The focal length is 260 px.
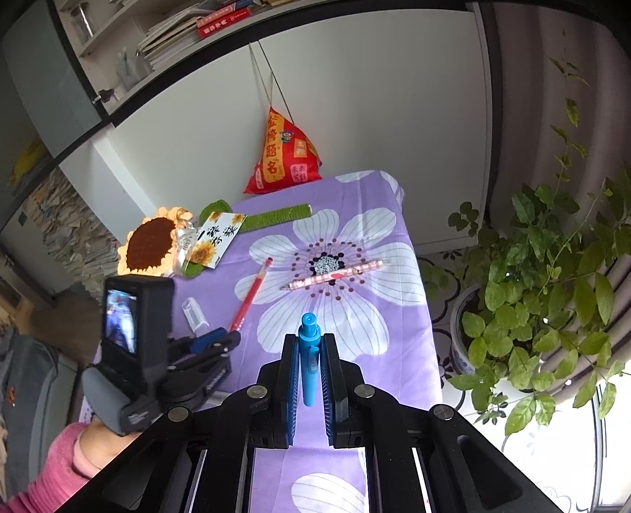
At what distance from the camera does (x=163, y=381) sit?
15.0 centimetres

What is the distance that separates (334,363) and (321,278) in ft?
0.738

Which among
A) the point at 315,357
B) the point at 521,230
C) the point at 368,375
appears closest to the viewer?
the point at 315,357

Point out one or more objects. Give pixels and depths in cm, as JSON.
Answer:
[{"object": "blue pen", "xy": [310, 357], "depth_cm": 11.1}]

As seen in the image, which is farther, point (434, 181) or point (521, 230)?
point (434, 181)

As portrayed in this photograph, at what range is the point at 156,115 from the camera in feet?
1.739

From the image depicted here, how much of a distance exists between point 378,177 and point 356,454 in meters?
0.415

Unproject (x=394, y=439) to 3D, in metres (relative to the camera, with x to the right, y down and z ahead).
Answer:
(0.021, 0.048, 0.053)

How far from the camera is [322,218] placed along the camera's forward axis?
404 mm

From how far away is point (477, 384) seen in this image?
356mm

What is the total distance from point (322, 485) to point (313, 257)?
277mm

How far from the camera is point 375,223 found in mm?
361

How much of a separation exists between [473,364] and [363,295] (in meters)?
0.285

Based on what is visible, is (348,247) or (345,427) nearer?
(345,427)

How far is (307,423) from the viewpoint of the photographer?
210 millimetres

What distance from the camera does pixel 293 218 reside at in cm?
41.7

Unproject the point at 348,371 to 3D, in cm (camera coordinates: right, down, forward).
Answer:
(1.3, 4.3, 9.1)

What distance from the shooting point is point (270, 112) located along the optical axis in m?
0.516
